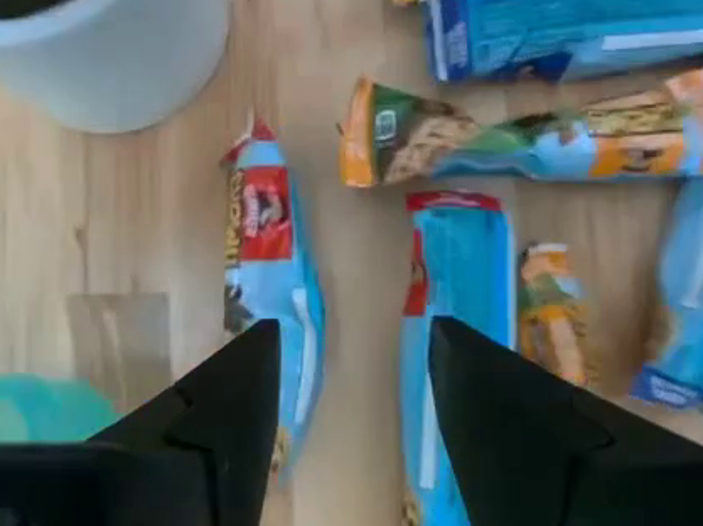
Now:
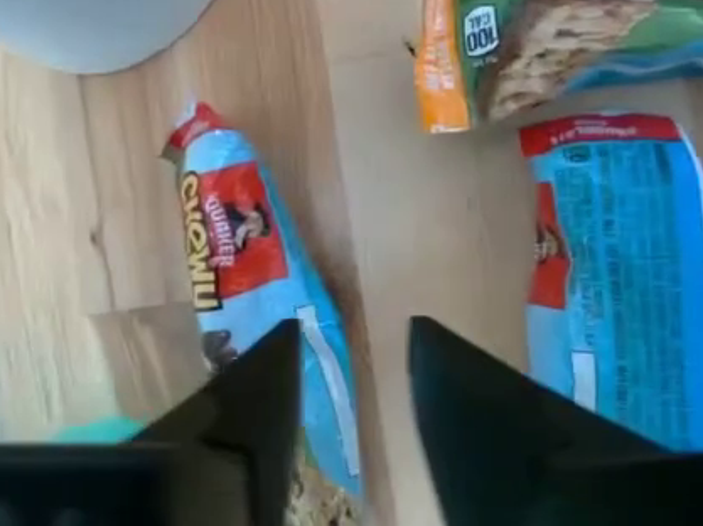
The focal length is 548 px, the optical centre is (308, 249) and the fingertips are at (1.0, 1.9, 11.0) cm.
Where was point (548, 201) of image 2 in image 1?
[419, 242]
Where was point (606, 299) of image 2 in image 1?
[448, 309]
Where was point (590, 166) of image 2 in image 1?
[446, 221]
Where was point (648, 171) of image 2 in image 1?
[480, 228]
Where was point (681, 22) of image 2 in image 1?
[503, 139]
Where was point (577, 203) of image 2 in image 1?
[436, 244]
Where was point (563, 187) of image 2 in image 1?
[429, 234]
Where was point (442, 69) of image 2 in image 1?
[358, 146]
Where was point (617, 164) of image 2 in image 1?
[462, 222]
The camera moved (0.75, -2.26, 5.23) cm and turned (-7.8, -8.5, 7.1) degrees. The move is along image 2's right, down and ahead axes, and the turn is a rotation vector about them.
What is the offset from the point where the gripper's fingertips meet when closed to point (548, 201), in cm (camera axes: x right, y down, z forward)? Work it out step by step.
Match in image 1: (419, 242)
Lens distortion: small
Corrected for the turn = (419, 242) rotated by (7.8, 8.5, -7.1) degrees = (502, 145)
Shift in y = 145 − 201 = -56 px
Pixels from centre = 145 − 249 = -104 px
Depth = (focal length × move down − pixels from centre × move ahead) / shift = (548 × (-2.26) − (-104) × 5.23) / (-56) = (-1238.48 − (-543.92)) / (-56) = -694.56 / (-56) = 12.4 cm
Right of the camera = (x − centre x) × depth / focal length = (548 − 308) × 12.4 / 548 = 5.4 cm
Down from the camera = (y − centre y) × depth / focal length = (201 − 249) × 12.4 / 548 = -1.1 cm
From the fingertips = (right, down, depth) − fingertips = (5.4, -1.1, 12.4) − (1.0, 1.9, 11.0) = (4.4, -3.0, 1.4) cm
If I closed now, would that point be between the fingertips? no
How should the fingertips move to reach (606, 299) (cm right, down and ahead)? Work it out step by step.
Match in image 1: (448, 309)
Lens distortion: small
Corrected for the turn = (448, 309) rotated by (7.8, 8.5, -7.1) degrees = (540, 212)
Shift in y = 212 − 299 = -87 px
Pixels from centre = 212 − 249 = -37 px
Depth = (focal length × move down − pixels from centre × move ahead) / shift = (548 × (-2.26) − (-37) × 5.23) / (-87) = (-1238.48 − (-193.51)) / (-87) = -1044.97 / (-87) = 12.0 cm
Right of the camera = (x − centre x) × depth / focal length = (606 − 308) × 12.0 / 548 = 6.5 cm
Down from the camera = (y − centre y) × depth / focal length = (299 − 249) × 12.0 / 548 = 1.1 cm
From the fingertips = (right, down, depth) − fingertips = (6.5, 1.1, 12.0) − (1.0, 1.9, 11.0) = (5.5, -0.8, 1.0) cm
If I closed now, would that point be between the fingertips? no
